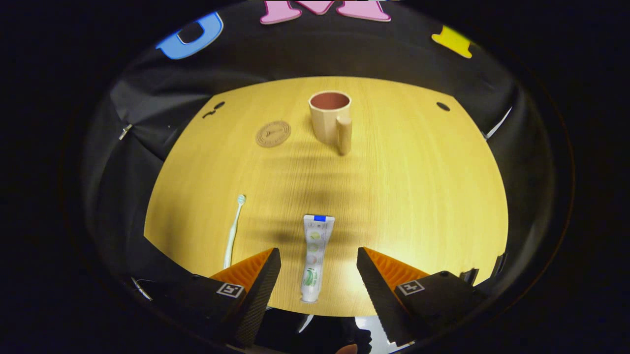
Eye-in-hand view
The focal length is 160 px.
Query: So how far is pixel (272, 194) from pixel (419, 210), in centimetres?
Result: 27 centimetres
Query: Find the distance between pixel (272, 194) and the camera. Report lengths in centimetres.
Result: 28 centimetres
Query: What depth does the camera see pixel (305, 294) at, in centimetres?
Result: 18 centimetres
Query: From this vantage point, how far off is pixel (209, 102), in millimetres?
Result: 534 millimetres
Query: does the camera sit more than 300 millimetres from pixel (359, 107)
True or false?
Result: true
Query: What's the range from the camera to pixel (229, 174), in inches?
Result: 13 inches
